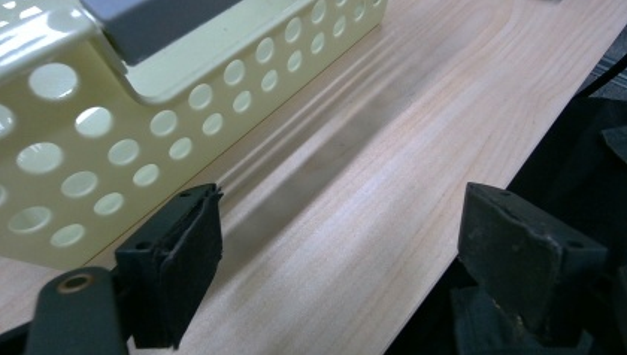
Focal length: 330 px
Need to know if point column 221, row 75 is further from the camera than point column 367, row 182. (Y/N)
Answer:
N
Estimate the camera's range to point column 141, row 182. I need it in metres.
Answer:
Roughly 0.113 m from the viewpoint.
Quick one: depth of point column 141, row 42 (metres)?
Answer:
About 0.071 m.
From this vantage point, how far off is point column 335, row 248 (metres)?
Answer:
0.122 m, roughly.
